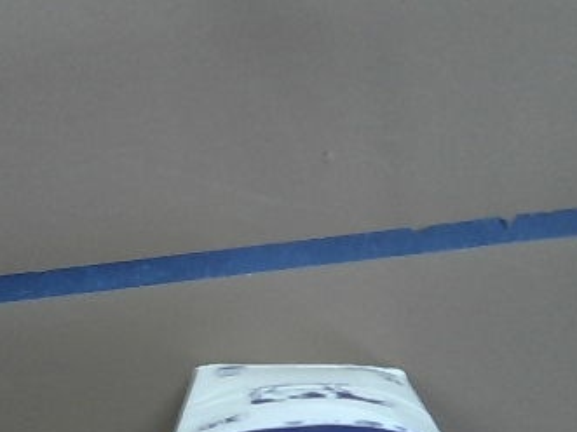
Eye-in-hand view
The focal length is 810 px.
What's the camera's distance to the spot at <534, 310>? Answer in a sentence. Looking through the camera, the spot at <534, 310> is about 11.3 inches away.
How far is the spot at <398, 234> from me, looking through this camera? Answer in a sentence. The distance between the lens and the spot at <398, 234> is 11.2 inches.
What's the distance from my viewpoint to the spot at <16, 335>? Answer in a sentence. The camera depth at the spot at <16, 335> is 11.1 inches.
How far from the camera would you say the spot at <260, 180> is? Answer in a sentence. The distance from the camera to the spot at <260, 180> is 11.2 inches.
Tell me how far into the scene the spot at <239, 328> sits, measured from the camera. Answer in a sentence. The spot at <239, 328> lies at roughly 11.2 inches from the camera.
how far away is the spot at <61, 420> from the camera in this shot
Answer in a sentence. The range from the camera to the spot at <61, 420> is 11.2 inches.
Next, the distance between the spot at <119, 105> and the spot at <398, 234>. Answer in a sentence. The distance of the spot at <119, 105> from the spot at <398, 234> is about 4.2 inches.
